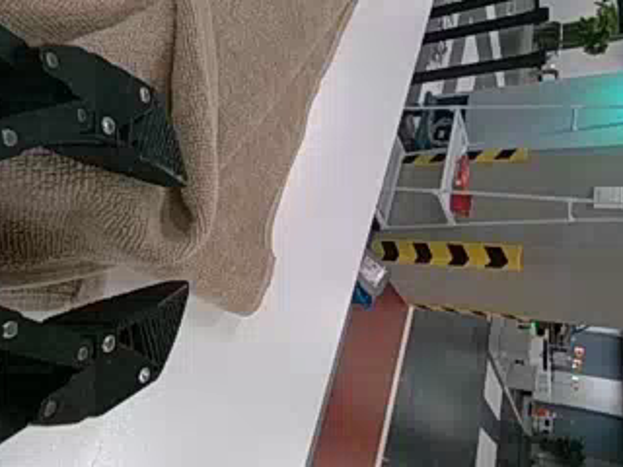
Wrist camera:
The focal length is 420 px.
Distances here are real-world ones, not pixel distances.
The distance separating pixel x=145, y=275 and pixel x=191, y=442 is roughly 0.4 feet.
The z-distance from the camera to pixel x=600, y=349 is 40.2 feet.
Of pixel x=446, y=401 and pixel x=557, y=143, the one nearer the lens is pixel x=557, y=143.
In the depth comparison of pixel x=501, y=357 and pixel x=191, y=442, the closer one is pixel x=191, y=442.
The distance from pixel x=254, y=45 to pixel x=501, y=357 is 23.1 feet.
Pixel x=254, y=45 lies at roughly 1.0 feet from the camera.
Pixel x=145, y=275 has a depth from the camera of 0.8 feet.
